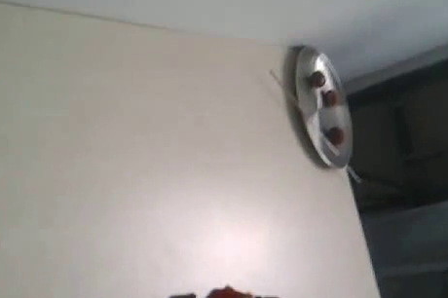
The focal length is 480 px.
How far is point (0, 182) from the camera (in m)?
0.315
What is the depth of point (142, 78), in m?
0.450
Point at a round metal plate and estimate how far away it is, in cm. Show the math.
Location: (322, 107)
Edges: (308, 47), (338, 168)
Span in pixels = sqrt((338 - 308)^2 + (168 - 47)^2) = 125 px
Actual span: about 20.2 cm
Depth = focal length * actual span / span in pixels = 480 * 20.2 / 125 = 77.6 cm
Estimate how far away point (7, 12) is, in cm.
34.6
